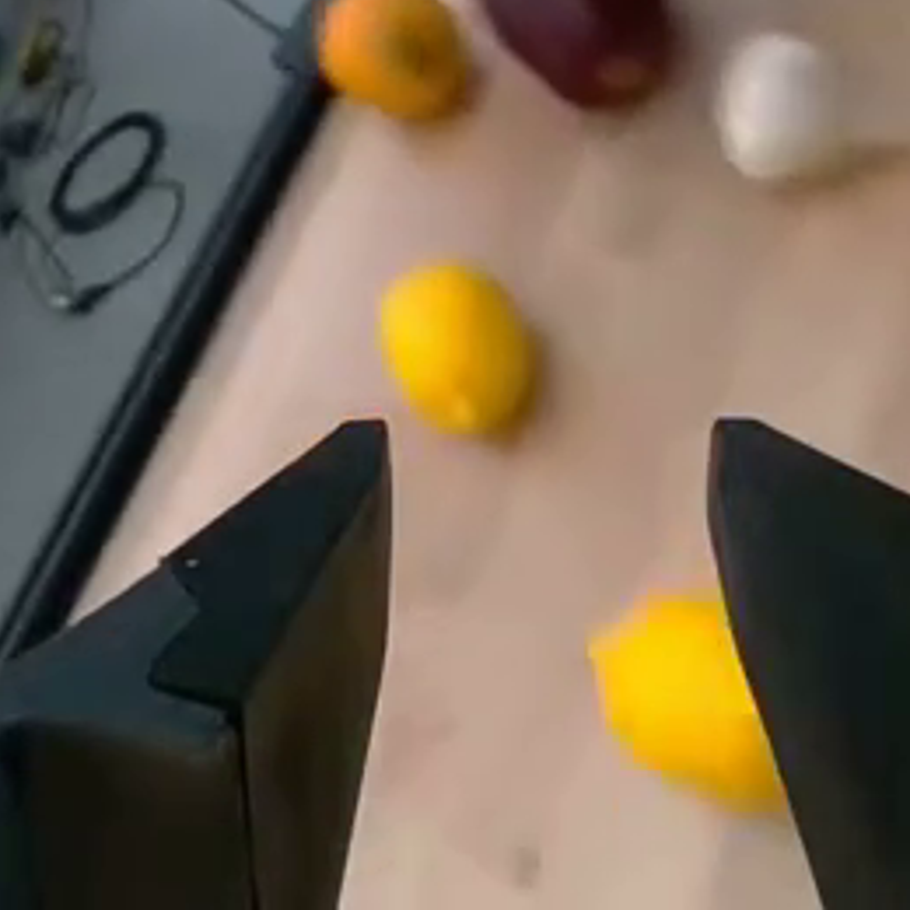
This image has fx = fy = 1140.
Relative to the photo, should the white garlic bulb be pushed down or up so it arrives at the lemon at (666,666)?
Down.
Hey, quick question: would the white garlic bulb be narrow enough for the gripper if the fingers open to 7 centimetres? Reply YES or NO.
YES.
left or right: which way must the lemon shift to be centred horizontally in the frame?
Left.
